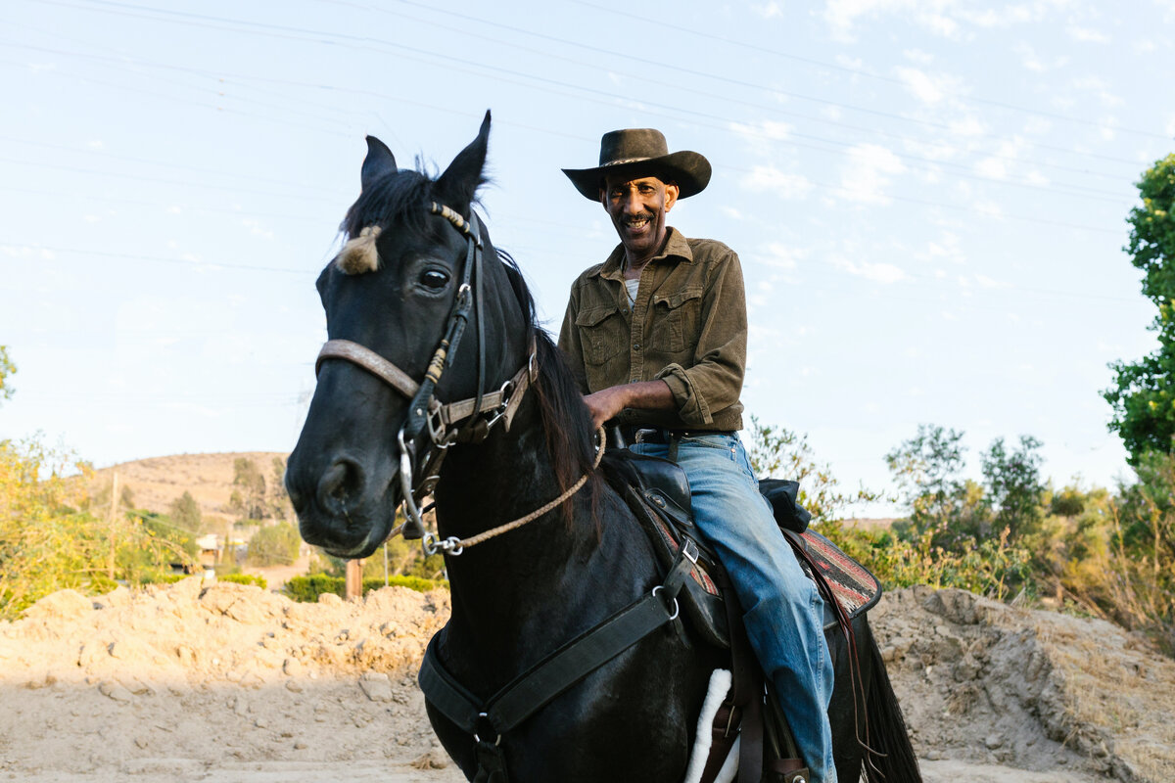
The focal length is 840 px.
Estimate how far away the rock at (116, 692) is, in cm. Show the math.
Opposite edges: (100, 683), (131, 699)
Real span ≈ 37.5 cm
Span in the image = √((131 - 100)² + (699 - 683)²) = 35 px
Depth = focal length · real span / span in the image = 840 · 37.5 / 35 = 900.0 cm
